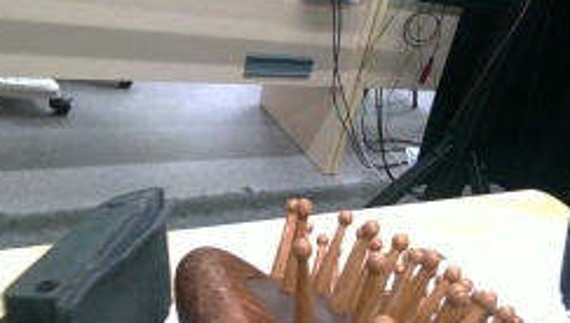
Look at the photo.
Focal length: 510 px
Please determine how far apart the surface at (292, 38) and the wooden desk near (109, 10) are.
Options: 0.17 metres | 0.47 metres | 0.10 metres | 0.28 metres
0.47 metres
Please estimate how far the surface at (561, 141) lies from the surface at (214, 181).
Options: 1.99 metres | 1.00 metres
1.00 metres
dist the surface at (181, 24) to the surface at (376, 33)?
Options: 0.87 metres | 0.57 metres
0.57 metres
